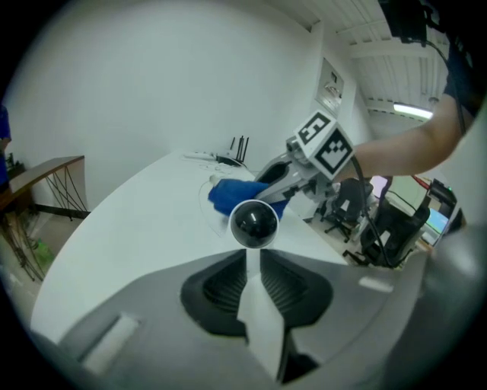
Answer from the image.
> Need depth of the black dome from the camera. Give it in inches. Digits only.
5.1
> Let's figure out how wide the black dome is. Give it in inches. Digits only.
2.4
